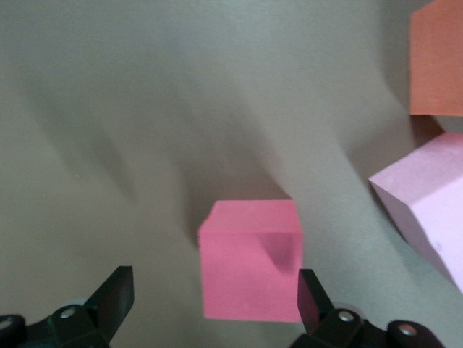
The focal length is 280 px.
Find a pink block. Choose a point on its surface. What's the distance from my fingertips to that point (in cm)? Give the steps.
Where the fingertips would meet: at (216, 283), depth ~ 16.4 cm
Pink block: at (249, 238), depth ~ 16.1 cm
Ahead = object depth - fingertip depth = 16.1 - 16.4 = -0.3 cm
Right of the fingertips ~ 2.0 cm
Down from the fingertips ~ -2.7 cm
Straight-line distance = sqrt(ahead**2 + right**2 + down**2) = sqrt((-0.3)**2 + 2.0**2 + (-2.7)**2) = 3.4 cm
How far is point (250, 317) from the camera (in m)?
0.173
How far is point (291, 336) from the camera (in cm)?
24.0
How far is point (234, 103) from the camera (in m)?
0.201
